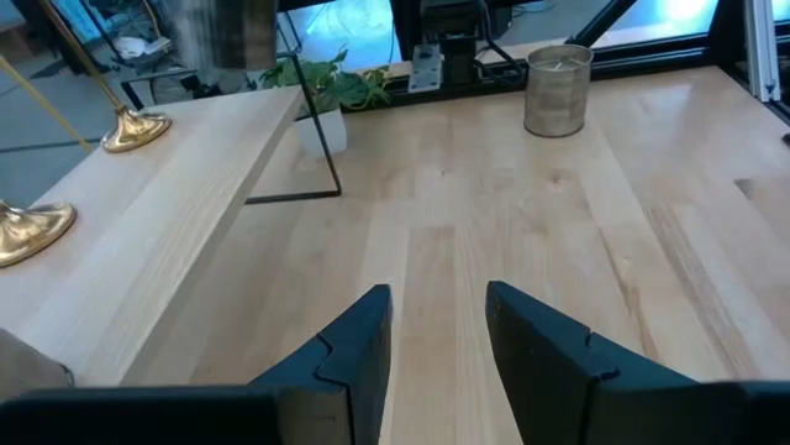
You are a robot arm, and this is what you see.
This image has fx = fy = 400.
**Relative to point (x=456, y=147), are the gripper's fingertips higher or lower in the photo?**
Lower.

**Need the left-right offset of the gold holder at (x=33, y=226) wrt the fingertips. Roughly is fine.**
27 cm to the left.

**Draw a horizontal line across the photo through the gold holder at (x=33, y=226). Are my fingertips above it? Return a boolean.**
False.

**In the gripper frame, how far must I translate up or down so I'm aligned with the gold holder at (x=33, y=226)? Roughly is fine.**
4 cm down.

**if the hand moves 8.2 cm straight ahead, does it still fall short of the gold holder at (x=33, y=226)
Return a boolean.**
True

